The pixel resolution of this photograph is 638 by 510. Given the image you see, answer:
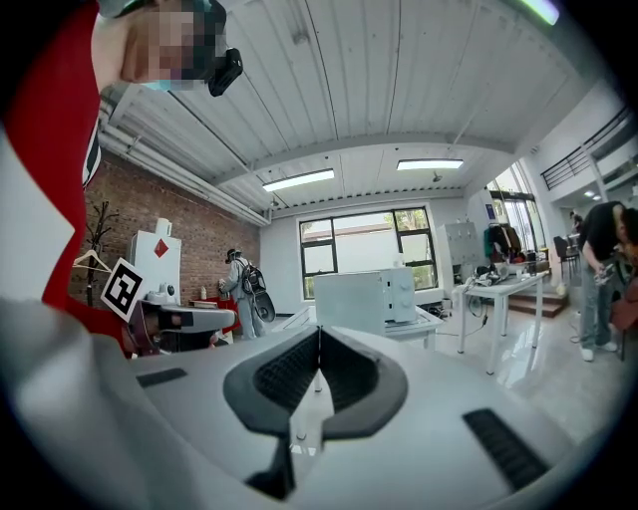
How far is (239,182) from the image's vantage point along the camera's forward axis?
261.2cm

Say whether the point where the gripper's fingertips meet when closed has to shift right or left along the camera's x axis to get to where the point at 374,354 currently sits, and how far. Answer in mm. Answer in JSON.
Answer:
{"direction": "right", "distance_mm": 34}

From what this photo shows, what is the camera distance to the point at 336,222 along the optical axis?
13.139ft

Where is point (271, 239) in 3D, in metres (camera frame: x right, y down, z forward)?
(-1.339, -0.383, 4.095)

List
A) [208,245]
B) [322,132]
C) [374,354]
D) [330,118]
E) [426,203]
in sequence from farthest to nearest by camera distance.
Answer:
[426,203]
[208,245]
[322,132]
[330,118]
[374,354]

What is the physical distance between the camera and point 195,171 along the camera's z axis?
6.667 feet

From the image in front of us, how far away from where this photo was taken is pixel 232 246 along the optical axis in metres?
3.052

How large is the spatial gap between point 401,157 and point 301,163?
1.773 meters

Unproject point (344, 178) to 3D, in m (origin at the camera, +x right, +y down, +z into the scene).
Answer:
(0.509, -1.519, 2.860)

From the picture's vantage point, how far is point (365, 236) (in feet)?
12.495

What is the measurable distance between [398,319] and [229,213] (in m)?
3.594

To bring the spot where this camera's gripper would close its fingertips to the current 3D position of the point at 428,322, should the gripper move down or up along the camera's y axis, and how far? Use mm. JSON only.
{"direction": "down", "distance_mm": 257}

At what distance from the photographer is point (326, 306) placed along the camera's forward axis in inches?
24.74

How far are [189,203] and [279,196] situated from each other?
189.6cm

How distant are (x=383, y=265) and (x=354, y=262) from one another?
742mm

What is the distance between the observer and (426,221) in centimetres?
351.8

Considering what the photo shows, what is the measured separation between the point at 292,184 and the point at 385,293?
2250mm

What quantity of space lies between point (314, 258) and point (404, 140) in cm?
320.4

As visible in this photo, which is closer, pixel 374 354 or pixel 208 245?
pixel 374 354

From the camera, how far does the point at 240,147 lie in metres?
1.806

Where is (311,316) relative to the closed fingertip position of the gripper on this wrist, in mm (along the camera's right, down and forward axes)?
(-43, 348, 804)

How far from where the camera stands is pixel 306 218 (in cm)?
404.9

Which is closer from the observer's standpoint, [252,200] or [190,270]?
[190,270]

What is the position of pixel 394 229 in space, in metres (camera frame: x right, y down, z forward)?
(1.956, -0.618, 3.669)

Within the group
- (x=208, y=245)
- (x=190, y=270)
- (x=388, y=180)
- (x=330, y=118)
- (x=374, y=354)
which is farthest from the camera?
(x=388, y=180)

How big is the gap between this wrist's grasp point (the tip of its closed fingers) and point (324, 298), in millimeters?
553
